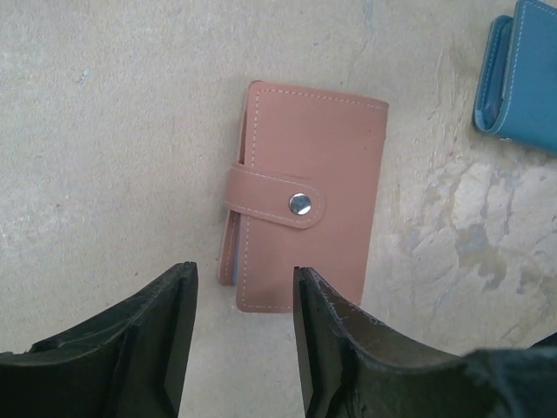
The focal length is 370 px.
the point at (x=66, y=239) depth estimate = 172 millimetres
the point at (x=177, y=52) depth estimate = 180 millimetres
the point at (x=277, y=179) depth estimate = 167 millimetres
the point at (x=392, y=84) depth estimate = 214 millimetres
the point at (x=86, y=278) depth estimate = 175 millimetres
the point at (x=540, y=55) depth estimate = 217 millimetres
